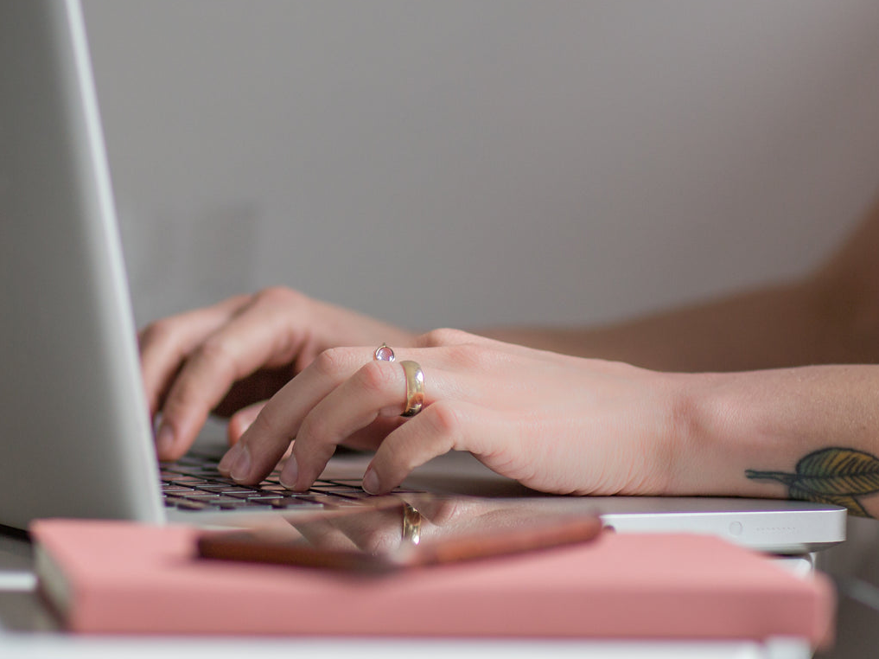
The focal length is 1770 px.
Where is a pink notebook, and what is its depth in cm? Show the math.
Position in the image: (428, 596)
Edges: (38, 583), (831, 603)
Apparent size = √((831 − 38)² + (603 − 583)²) = 793 px
Real size ≈ 21.0 cm
Depth = focal length × real size ÷ apparent size = 1770 × 21.0 ÷ 793 = 46.9 cm
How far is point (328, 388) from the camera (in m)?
0.62
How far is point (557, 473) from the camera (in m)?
0.63
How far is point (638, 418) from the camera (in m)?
0.64
